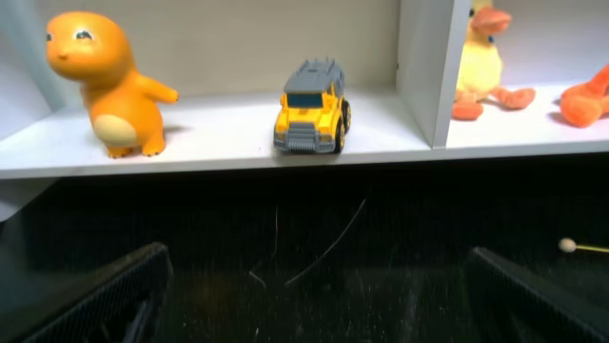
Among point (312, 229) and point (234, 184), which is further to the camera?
point (234, 184)

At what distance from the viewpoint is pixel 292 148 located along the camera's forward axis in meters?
0.27

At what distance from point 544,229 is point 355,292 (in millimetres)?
216

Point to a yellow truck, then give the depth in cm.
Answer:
(313, 107), 26.9 cm

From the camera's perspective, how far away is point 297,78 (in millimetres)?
277

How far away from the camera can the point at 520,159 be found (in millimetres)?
432

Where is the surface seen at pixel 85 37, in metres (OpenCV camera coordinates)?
(-0.180, -0.114, 0.258)

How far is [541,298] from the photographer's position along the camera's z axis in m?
0.07

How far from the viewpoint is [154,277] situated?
3.61 inches

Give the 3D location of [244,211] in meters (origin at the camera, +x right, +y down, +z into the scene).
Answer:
(-0.068, 0.049, 0.391)

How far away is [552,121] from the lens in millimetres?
305

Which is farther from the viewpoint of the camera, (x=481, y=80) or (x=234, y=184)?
(x=234, y=184)

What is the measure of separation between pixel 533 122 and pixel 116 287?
376 mm

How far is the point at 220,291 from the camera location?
29.1 centimetres

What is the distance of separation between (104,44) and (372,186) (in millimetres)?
331

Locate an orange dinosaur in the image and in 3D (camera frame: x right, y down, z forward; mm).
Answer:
(109, 80), at (-173, -85, 283)

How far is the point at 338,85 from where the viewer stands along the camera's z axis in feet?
0.96

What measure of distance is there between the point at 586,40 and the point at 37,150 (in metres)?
0.68
